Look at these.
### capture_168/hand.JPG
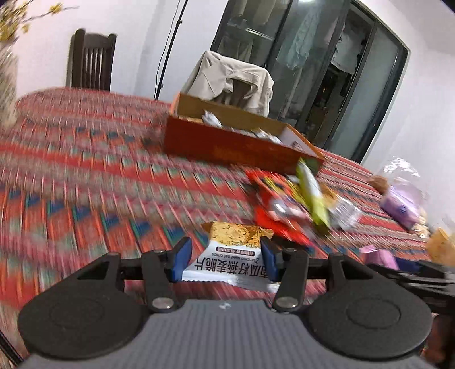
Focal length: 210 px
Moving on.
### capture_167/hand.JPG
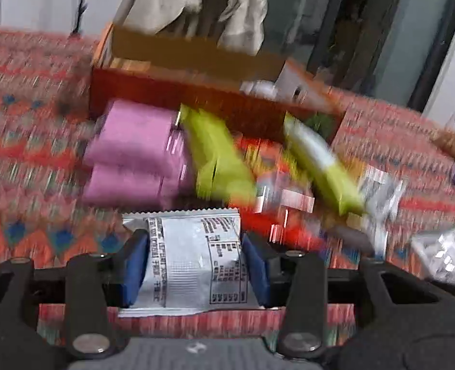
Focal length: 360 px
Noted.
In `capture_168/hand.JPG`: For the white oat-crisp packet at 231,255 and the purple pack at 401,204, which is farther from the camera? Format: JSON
{"result": "purple pack"}
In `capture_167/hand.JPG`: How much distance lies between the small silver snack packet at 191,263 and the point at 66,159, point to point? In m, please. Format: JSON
{"result_m": 0.235}
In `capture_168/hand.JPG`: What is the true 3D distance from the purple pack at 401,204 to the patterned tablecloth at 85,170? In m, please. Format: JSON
{"result_m": 0.746}
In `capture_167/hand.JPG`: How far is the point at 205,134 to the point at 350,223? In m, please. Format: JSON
{"result_m": 0.166}
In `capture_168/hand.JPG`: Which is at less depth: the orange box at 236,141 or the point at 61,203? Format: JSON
{"result": "point at 61,203"}
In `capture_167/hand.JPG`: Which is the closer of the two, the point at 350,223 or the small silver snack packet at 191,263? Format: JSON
{"result": "small silver snack packet at 191,263"}
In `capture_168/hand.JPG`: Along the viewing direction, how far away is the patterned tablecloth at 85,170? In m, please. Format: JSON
{"result_m": 0.250}
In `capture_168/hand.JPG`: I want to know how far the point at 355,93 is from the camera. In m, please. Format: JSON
{"result_m": 2.013}
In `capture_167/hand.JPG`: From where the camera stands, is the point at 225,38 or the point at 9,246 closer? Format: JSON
{"result": "point at 9,246"}
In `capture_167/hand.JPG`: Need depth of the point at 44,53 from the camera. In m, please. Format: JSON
{"result_m": 0.521}
